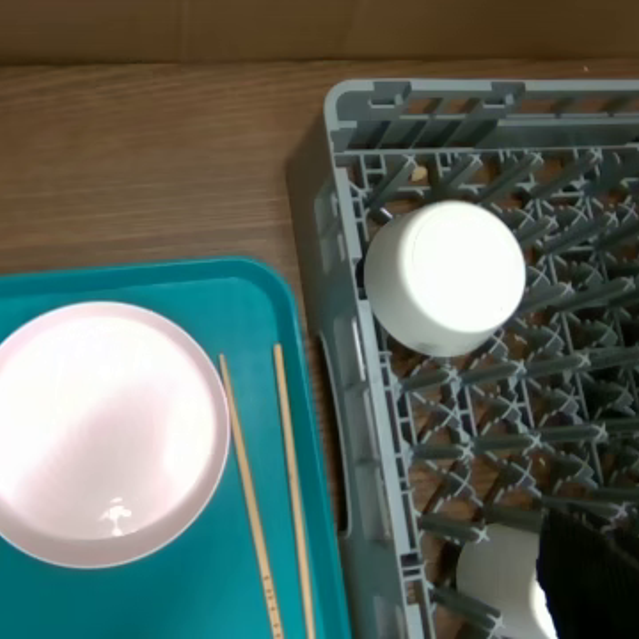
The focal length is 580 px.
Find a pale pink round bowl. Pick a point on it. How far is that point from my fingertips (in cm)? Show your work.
Where the fingertips would meet: pixel (263, 525), depth: about 9.5 cm
Pale pink round bowl: pixel (94, 435), depth: about 42.6 cm
Ahead = object depth - fingertip depth = 42.6 - 9.5 = 33.1 cm
Right of the fingertips: about -12.8 cm
Down from the fingertips: about 5.1 cm
Total distance = sqrt(ahead^2 + right^2 + down^2) = sqrt(33.1^2 + (-12.8)^2 + 5.1^2) = 35.9 cm
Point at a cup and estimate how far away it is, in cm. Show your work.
Location: (446, 265)
Edge pixels: (385, 328), (501, 221)
Apparent span = sqrt((501 - 385)^2 + (328 - 221)^2) = 158 px
True span: about 11.3 cm
Depth = focal length * true span / apparent span = 580 * 11.3 / 158 = 41.5 cm
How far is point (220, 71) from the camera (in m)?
0.518
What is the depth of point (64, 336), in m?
0.436
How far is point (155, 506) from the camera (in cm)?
42.1
